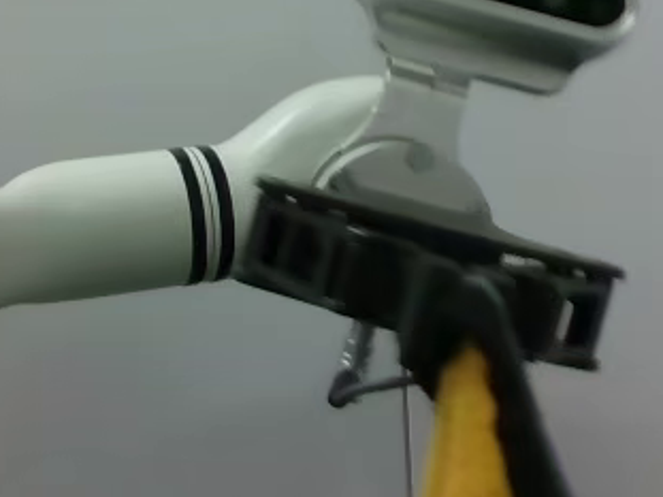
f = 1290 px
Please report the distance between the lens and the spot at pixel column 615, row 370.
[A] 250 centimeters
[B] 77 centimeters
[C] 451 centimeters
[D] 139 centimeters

B

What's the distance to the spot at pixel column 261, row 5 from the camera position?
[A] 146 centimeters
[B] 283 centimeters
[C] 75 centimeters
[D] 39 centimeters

C

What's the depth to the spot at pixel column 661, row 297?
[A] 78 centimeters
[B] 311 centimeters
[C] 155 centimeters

A

